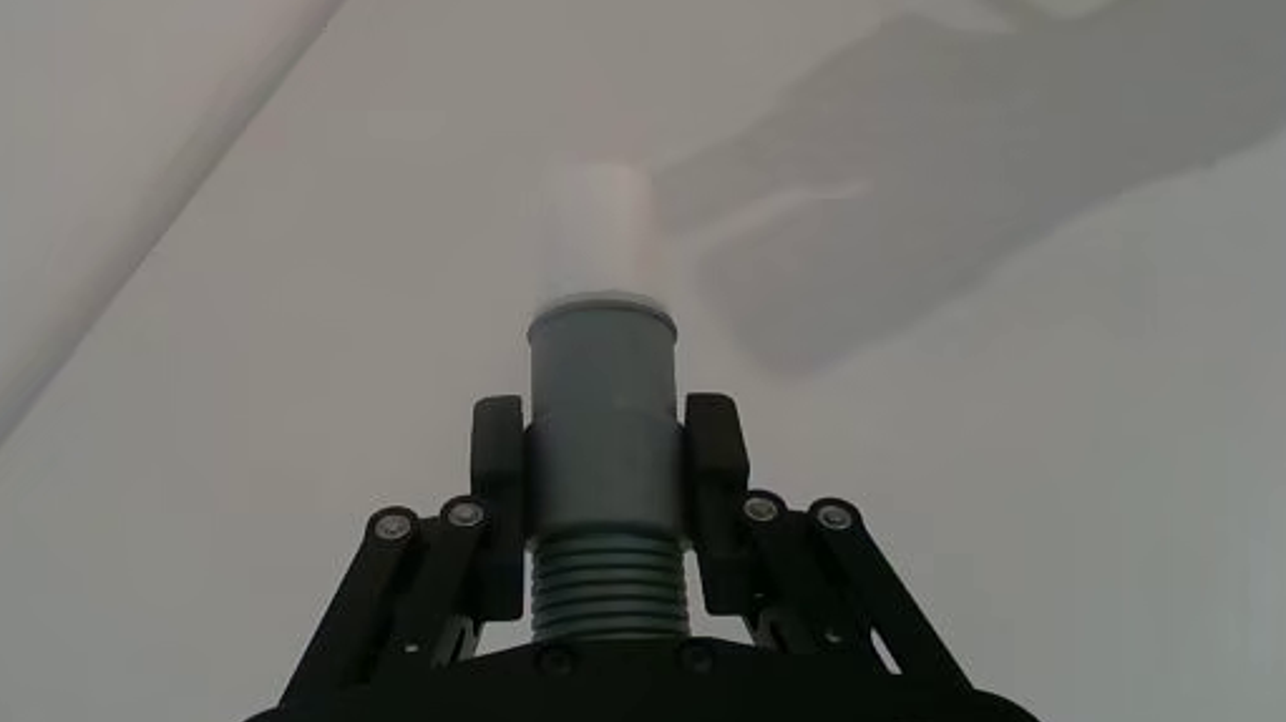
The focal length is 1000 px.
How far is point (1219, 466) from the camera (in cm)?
24.1
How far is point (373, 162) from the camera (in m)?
0.363
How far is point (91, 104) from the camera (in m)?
0.378
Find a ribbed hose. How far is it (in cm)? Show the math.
Position in the image: (602, 582)
Opposite edges: (534, 585), (682, 581)
Span in the image = √((682 − 534)² + (585 − 581)²) = 148 px
True span ≈ 2.3 cm
Depth = focal length × true span / span in the image = 1000 × 2.3 / 148 = 15.5 cm
